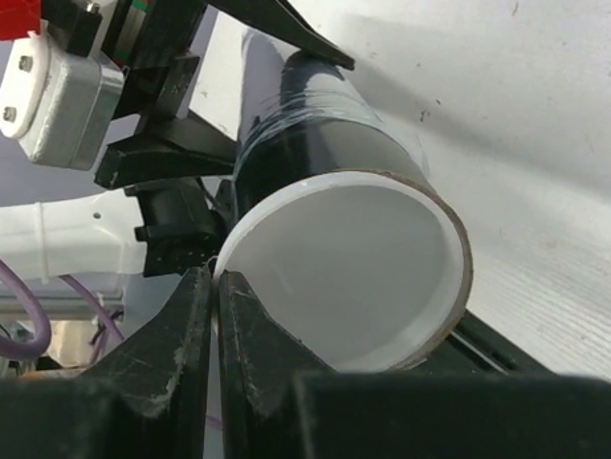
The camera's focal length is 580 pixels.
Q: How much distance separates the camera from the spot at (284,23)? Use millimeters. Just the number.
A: 278
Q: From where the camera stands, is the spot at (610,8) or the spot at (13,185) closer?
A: spot at (610,8)
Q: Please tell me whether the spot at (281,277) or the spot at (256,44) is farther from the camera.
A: spot at (256,44)
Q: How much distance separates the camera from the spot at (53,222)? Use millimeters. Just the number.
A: 447
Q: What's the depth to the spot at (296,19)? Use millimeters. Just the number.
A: 282
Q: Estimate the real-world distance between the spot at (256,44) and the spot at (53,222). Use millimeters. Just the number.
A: 221
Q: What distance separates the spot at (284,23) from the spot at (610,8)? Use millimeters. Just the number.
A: 210
